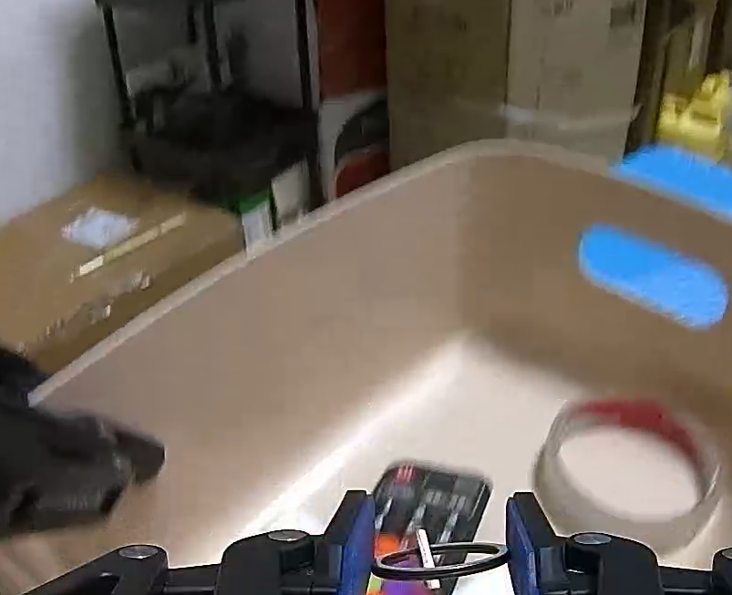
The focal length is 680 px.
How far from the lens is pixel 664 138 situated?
133.7cm

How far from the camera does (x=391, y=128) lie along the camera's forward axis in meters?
1.113

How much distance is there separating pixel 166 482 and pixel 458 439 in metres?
0.148

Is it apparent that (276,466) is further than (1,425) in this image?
Yes

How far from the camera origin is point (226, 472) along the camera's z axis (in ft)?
0.919

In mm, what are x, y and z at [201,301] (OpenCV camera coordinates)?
(-60, 1, 246)

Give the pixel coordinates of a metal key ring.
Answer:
(440,557)

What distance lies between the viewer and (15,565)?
0.577 feet

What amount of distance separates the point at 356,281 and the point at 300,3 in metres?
0.779

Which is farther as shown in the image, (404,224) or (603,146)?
(603,146)

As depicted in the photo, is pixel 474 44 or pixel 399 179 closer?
pixel 399 179

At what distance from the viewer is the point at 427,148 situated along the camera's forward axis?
107.2 centimetres

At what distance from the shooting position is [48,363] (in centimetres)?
80.2

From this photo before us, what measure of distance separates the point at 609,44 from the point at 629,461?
35.26 inches

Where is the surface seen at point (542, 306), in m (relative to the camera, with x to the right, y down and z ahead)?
(0.093, 0.004, 0.352)

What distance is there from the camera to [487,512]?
0.295 meters

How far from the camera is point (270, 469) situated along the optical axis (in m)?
0.302

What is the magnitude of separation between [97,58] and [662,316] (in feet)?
3.611
